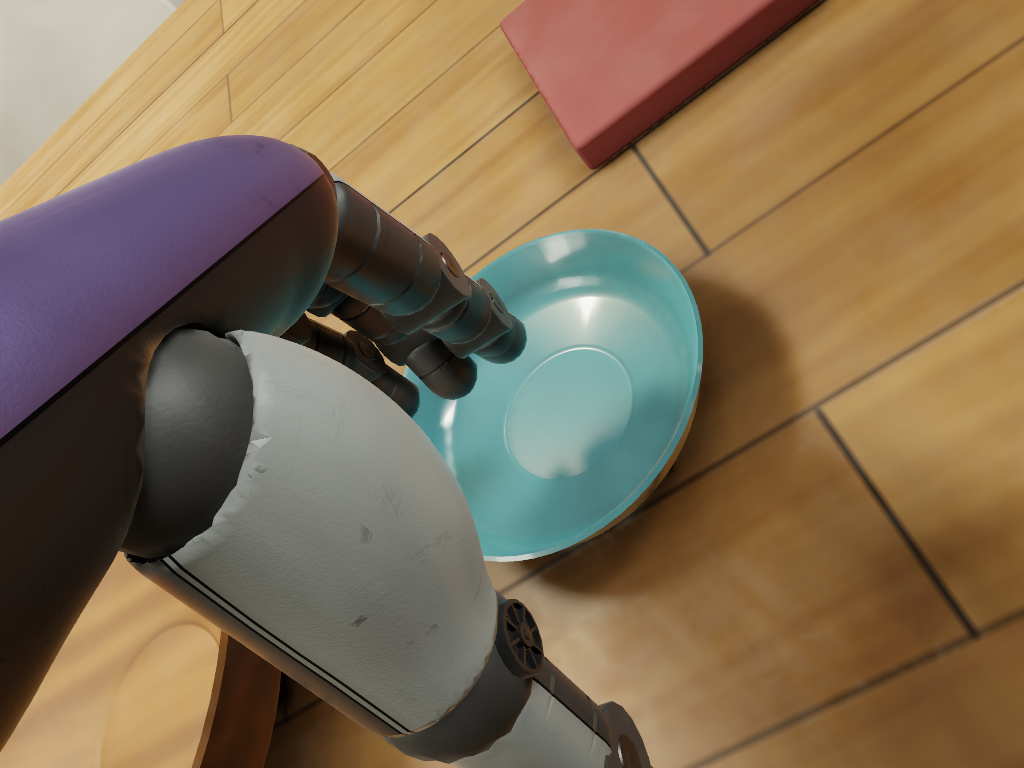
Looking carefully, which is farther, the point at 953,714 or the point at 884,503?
the point at 884,503

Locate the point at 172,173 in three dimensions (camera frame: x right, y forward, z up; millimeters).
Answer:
(-66, 152, 41)

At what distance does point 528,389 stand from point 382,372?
114mm

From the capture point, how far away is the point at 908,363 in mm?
332

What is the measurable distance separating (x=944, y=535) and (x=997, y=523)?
0.060ft

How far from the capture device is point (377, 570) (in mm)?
135

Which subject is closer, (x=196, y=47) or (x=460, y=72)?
(x=460, y=72)

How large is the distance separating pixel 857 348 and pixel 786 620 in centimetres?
12.4

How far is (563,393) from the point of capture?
42.1 centimetres

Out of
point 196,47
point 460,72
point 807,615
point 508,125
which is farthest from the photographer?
point 196,47

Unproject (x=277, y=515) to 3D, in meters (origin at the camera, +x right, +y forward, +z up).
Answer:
(-0.038, 0.125, -0.021)

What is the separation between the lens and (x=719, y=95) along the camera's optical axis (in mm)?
461

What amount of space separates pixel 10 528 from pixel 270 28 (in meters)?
0.956

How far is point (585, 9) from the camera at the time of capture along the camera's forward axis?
20.92 inches

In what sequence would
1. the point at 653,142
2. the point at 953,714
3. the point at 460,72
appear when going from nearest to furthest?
the point at 953,714 → the point at 653,142 → the point at 460,72

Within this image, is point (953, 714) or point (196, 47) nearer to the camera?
point (953, 714)

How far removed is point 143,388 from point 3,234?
0.101ft

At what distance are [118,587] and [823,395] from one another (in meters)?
0.480

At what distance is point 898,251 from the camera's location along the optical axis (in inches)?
14.02

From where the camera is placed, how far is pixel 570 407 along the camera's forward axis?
414 millimetres

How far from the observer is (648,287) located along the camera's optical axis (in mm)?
397

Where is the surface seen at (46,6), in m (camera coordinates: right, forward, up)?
(-1.715, 2.859, 1.391)

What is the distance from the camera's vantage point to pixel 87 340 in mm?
108
